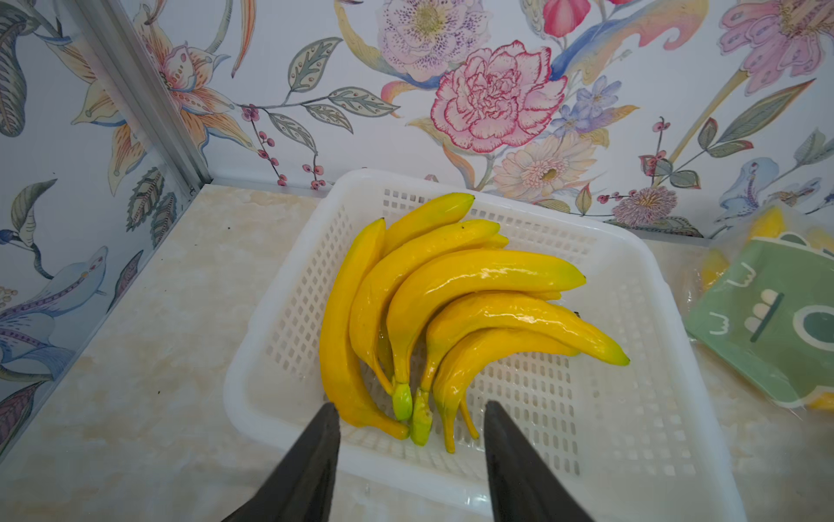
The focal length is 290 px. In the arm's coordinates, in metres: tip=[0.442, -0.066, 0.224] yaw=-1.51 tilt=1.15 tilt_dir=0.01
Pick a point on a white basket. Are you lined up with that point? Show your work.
White basket: pixel (621, 428)
Going straight down, the gripper lands at: (394, 461)
Offset right in the picture ≈ 0.208 m
Offset up in the picture ≈ 0.029 m
Picture right, in the arm's axes = (cos(yaw), sin(yaw)) = (cos(-1.51), sin(-1.51)) = (0.061, -0.998)
Picture up, in the arm's axes = (-sin(yaw), cos(yaw)) = (0.998, 0.061)
Move = offset right * picture right + offset up * picture up = 0.208 * (0.061, -0.998) + 0.029 * (0.998, 0.061) = (0.042, -0.206) m
New position = tip + move = (0.442, -0.066) + (0.042, -0.206) = (0.484, -0.272) m
Length of the move = sqrt(0.042^2 + (-0.206)^2) = 0.210 m
Lined up (within 0.02 m)? 0.210 >= 0.02, so no
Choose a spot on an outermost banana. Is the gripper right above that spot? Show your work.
Outermost banana: pixel (456, 274)
Going straight down, the gripper lands at: (394, 461)
Offset right in the picture ≈ 0.048 m
Offset up in the picture ≈ 0.122 m
Picture right, in the arm's axes = (cos(yaw), sin(yaw)) = (cos(-1.51), sin(-1.51)) = (0.061, -0.998)
Picture up, in the arm's axes = (-sin(yaw), cos(yaw)) = (0.998, 0.061)
Move = offset right * picture right + offset up * picture up = 0.048 * (0.061, -0.998) + 0.122 * (0.998, 0.061) = (0.125, -0.040) m
New position = tip + move = (0.442, -0.066) + (0.125, -0.040) = (0.567, -0.106) m
Length of the move = sqrt(0.125^2 + (-0.040)^2) = 0.131 m
Lined up (within 0.02 m)? 0.131 >= 0.02, so no
